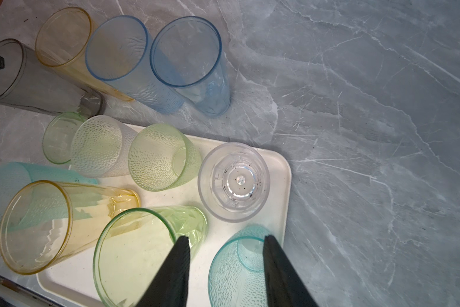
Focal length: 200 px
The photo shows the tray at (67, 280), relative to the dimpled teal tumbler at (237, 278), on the left.
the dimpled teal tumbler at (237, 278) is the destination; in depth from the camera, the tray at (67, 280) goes closer
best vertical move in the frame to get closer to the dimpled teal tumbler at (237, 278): down
